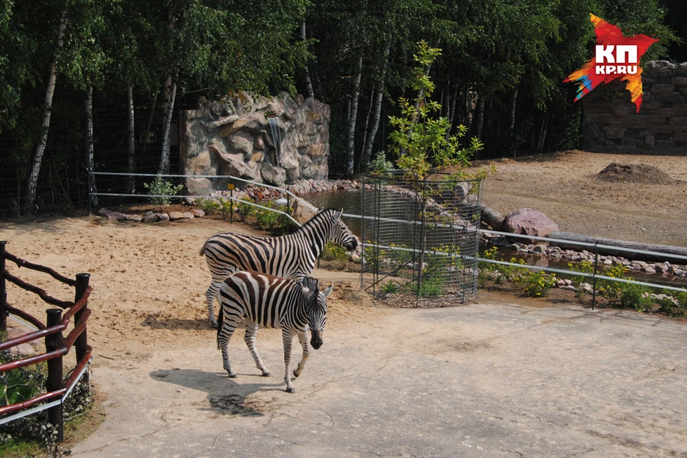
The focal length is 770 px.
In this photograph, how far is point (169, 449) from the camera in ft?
20.0

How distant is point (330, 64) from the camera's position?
23297 millimetres

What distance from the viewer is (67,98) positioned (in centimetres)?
1681

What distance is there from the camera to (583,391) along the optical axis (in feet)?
25.7

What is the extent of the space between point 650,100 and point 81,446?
92.5 ft

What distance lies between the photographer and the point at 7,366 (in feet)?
17.7

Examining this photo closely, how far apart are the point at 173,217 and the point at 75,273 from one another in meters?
4.40

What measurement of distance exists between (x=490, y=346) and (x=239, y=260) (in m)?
3.34

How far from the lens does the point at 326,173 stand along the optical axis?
23359 millimetres

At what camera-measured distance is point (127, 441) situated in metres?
6.22

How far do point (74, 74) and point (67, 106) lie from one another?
2747 mm

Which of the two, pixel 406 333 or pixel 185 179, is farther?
pixel 185 179

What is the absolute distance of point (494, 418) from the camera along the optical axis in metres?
7.00

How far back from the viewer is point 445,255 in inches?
453

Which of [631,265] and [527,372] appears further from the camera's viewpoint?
[631,265]

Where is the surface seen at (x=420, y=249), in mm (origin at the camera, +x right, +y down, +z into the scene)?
(1168, 310, 11648)

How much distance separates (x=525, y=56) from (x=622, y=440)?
23546 millimetres

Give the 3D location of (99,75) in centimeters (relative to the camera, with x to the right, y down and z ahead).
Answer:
(-477, -299, 1497)

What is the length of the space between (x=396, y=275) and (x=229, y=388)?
5120 millimetres

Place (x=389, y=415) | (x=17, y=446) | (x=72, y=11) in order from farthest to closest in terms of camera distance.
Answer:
1. (x=72, y=11)
2. (x=389, y=415)
3. (x=17, y=446)

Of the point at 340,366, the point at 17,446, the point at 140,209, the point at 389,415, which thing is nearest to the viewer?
the point at 17,446

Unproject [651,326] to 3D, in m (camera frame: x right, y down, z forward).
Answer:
(4.22, 1.34, 10.52)

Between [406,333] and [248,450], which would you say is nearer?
[248,450]
